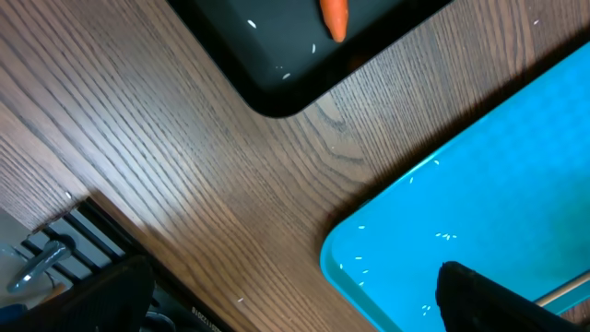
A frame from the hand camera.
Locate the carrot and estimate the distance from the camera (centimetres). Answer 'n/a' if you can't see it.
(336,17), 19.1 cm
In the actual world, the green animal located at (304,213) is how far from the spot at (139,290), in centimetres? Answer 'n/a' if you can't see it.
n/a
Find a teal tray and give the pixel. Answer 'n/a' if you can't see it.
(479,212)
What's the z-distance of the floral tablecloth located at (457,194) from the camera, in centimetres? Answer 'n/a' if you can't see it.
n/a
